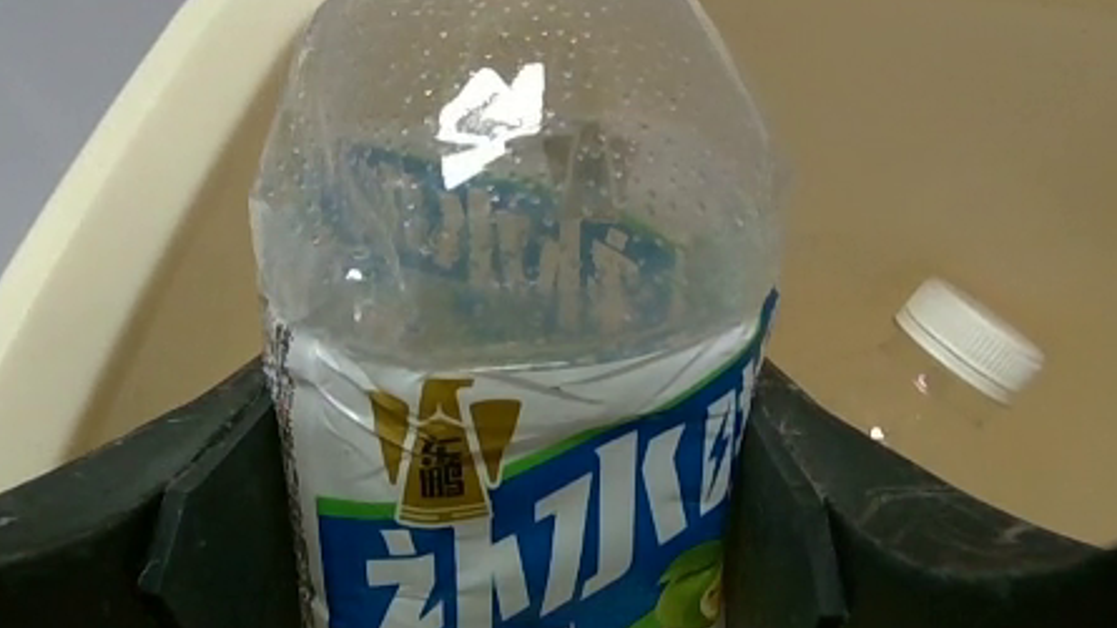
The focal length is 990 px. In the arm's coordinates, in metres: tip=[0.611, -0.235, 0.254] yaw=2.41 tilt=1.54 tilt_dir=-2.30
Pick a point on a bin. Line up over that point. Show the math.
Bin: at (1073, 96)
Where the gripper would land: (525, 349)
Error right in the image: about 0.091 m
Error up in the image: about 0.038 m
Image right, in the arm's axes = (cos(yaw), sin(yaw)) = (cos(2.41), sin(2.41)) = (-0.744, 0.668)
Image up, in the arm's axes = (-sin(yaw), cos(yaw)) = (-0.668, -0.744)
Move = error right * image right + error up * image up = 0.091 * (-0.744, 0.668) + 0.038 * (-0.668, -0.744) = (-0.093, 0.033) m
Target = tip + move = (0.611, -0.235) + (-0.093, 0.033) = (0.518, -0.202) m
Distance to move = sqrt((-0.093)^2 + 0.033^2) = 0.099 m
Lined up already (within 0.02 m)? 0.099 >= 0.02, so no
